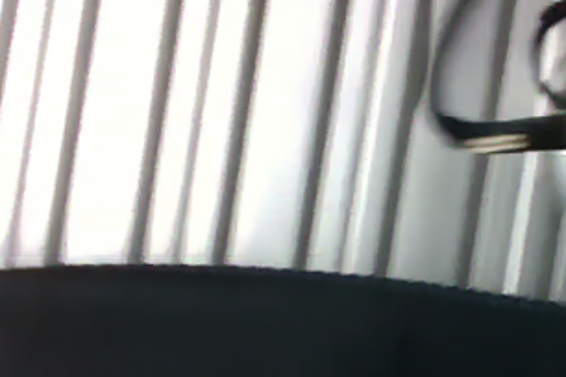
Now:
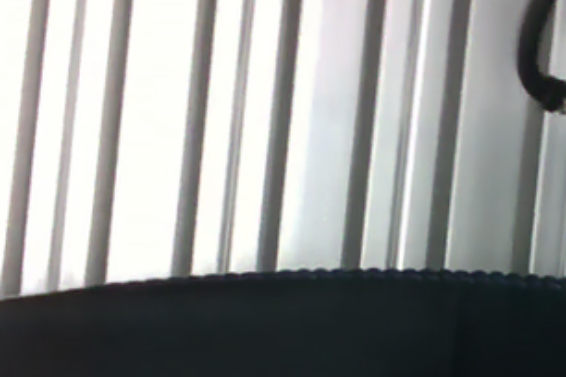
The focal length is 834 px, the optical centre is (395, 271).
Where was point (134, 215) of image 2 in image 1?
[93, 199]
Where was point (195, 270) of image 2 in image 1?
[148, 256]
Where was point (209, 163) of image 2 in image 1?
[170, 155]
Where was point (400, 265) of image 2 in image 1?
[349, 267]
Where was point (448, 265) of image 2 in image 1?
[394, 269]
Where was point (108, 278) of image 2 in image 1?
[64, 258]
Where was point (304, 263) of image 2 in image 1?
[255, 259]
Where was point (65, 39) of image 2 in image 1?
[38, 23]
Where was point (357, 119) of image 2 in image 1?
[317, 123]
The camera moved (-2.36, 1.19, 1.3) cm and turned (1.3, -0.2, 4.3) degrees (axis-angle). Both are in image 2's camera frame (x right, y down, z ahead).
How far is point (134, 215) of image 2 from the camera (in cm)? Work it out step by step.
Same point in image 1: (93, 199)
Lens distortion: small
Corrected for the turn = (93, 199) rotated by (-1.3, 0.2, -4.3) degrees = (93, 241)
Disparity in x = 93 − 134 = -41 px
Pixels from centre = 93 − 395 = -302 px
Depth = (focal length × move right − pixels from centre × move ahead) / disparity = (834 × (-2.36) − (-302) × 1.3) / (-41) = (-1968.24 − (-392.6)) / (-41) = -1575.64 / (-41) = 38.4 cm
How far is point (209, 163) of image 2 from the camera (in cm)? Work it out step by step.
Same point in image 1: (170, 155)
Lens distortion: small
Corrected for the turn = (170, 155) rotated by (-1.3, 0.2, -4.3) degrees = (166, 191)
Disparity in x = 166 − 209 = -43 px
Pixels from centre = 166 − 395 = -229 px
Depth = (focal length × move right − pixels from centre × move ahead) / disparity = (834 × (-2.36) − (-229) × 1.3) / (-43) = (-1968.24 − (-297.7)) / (-43) = -1670.54 / (-43) = 38.8 cm
